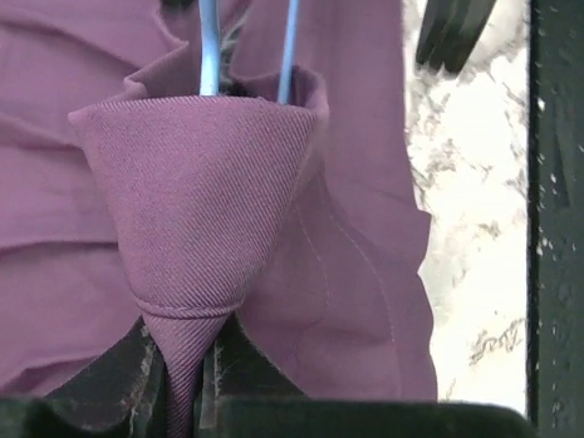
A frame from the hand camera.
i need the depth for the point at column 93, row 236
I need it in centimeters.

31.7 centimeters

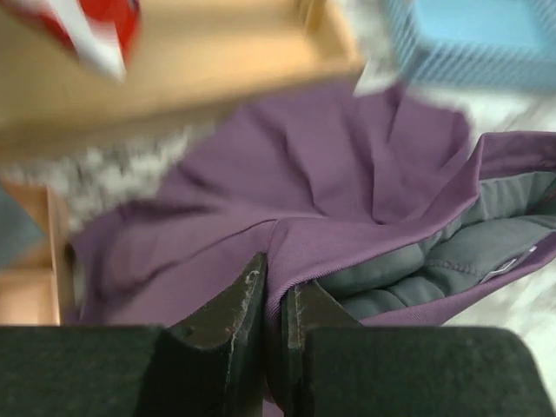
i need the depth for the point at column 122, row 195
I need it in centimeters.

40.1 centimeters

